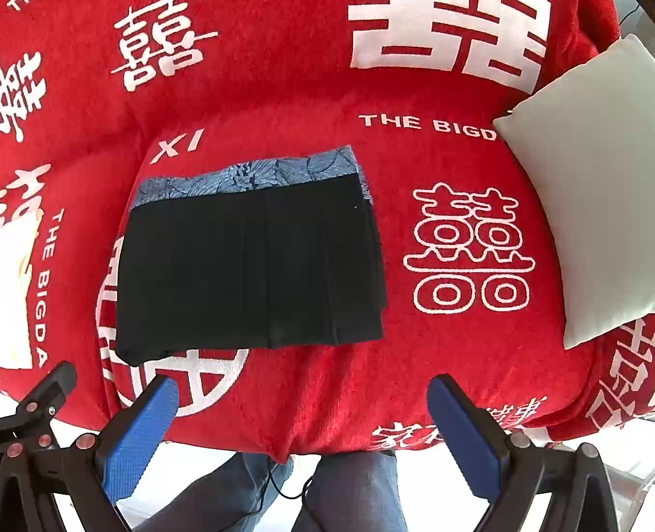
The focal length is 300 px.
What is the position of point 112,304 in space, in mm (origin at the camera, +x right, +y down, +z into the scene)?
(-318, 51, 353)

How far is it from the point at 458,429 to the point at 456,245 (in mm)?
295

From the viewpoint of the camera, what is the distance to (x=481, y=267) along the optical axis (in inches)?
13.27

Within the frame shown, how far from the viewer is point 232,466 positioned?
43.5cm

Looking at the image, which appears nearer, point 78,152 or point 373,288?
point 373,288

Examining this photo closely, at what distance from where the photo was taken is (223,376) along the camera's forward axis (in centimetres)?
31.0

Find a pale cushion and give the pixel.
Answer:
(608,181)

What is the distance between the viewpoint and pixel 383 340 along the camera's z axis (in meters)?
0.316

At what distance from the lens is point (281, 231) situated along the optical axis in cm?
28.1

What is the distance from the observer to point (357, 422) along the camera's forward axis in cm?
31.2

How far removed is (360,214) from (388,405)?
8.42 inches

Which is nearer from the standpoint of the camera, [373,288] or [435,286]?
[373,288]

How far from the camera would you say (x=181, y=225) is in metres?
0.283

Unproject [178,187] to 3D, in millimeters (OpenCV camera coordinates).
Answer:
(-161, -89, 289)

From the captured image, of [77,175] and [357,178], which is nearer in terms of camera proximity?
[357,178]

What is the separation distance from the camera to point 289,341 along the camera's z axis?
10.06 inches

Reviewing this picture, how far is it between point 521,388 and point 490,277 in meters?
0.160

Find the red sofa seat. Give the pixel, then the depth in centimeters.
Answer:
(406, 364), 31.3 centimeters

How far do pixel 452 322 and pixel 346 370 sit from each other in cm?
13.5
